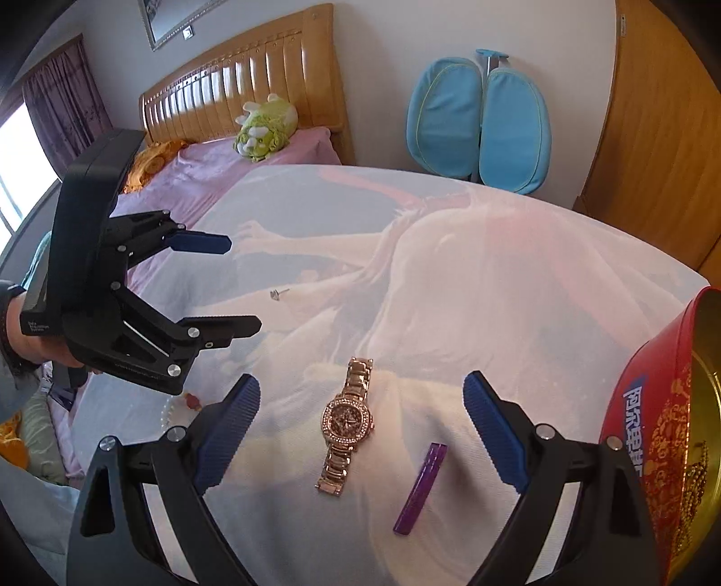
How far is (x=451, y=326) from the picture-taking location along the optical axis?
0.188 meters

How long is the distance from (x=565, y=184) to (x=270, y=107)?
1.233 meters

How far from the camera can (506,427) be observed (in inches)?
2.98

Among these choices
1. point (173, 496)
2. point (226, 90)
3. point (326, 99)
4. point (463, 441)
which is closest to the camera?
point (173, 496)

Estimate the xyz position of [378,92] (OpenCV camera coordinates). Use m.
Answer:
(0.063, -0.849, 0.900)

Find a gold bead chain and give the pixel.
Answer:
[694,487]

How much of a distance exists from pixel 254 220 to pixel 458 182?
0.240 metres

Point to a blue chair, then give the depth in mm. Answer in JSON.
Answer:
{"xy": [480, 131], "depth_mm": 642}

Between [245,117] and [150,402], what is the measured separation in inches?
42.84

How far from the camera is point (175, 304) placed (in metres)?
0.235

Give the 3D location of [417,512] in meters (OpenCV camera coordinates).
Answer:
(0.030, 0.117, 0.116)

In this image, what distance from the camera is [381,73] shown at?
82.0cm

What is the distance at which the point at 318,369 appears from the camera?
0.596 feet

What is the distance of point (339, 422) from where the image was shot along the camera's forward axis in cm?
15.3

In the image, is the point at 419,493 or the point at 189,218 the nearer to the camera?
the point at 419,493

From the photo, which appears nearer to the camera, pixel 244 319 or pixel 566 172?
pixel 244 319

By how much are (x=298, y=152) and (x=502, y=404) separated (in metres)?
0.999

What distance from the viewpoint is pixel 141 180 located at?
1157 millimetres

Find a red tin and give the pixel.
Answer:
(663, 442)

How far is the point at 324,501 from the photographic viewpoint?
0.427 feet

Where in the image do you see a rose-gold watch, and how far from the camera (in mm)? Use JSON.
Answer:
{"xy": [348, 423], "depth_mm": 151}

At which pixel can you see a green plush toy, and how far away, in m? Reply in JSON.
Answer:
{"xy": [264, 129], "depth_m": 0.788}

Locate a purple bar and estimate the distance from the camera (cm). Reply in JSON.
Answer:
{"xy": [420, 488], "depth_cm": 12.5}
